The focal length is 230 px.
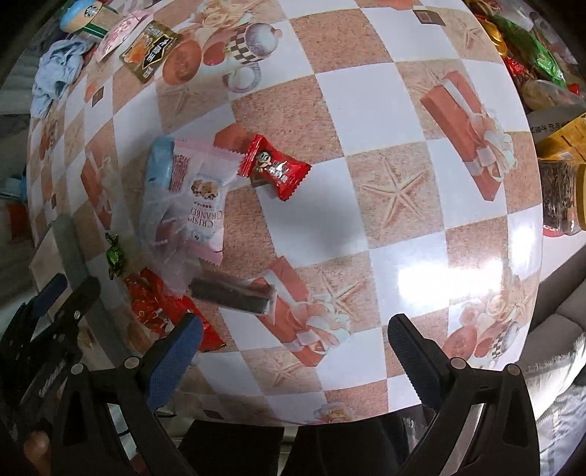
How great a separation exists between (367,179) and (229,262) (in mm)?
91

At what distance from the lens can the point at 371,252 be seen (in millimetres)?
118

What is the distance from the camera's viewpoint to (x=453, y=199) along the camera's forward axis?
0.334 ft

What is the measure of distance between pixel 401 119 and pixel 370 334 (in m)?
0.128

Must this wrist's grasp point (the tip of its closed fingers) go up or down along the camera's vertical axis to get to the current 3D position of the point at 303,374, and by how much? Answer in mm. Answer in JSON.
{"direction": "down", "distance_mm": 54}

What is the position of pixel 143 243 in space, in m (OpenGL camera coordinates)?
(-0.107, 0.005, -0.136)

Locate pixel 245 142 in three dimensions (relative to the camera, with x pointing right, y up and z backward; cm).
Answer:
(-2.6, 5.8, -11.0)

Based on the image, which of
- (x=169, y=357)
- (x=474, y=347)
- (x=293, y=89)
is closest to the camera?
(x=169, y=357)

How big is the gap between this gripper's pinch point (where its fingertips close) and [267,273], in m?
0.028

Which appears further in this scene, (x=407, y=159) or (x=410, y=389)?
(x=410, y=389)

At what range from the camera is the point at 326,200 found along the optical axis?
0.113 metres

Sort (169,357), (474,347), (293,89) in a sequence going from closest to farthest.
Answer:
(169,357) → (293,89) → (474,347)

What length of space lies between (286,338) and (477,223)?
14.2 cm

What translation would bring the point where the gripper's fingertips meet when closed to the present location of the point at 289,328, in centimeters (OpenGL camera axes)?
(-0.4, -1.3, -1.0)

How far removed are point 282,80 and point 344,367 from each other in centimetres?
18.4

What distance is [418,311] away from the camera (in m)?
0.124

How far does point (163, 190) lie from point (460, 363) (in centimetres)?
17.3

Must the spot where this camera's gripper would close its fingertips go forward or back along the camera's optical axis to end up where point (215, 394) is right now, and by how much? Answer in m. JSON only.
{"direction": "forward", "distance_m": 0.047}

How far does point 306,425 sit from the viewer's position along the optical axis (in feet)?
0.568

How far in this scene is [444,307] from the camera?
0.394 ft

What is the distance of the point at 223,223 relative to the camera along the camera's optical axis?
0.125m

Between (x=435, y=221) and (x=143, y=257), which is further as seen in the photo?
(x=143, y=257)

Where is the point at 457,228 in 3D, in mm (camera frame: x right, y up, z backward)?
(94, 13, -106)

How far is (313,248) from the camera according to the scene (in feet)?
0.400

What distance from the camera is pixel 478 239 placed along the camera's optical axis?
104 millimetres

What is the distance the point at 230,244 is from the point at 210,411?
19.5cm

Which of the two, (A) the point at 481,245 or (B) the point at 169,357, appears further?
(A) the point at 481,245
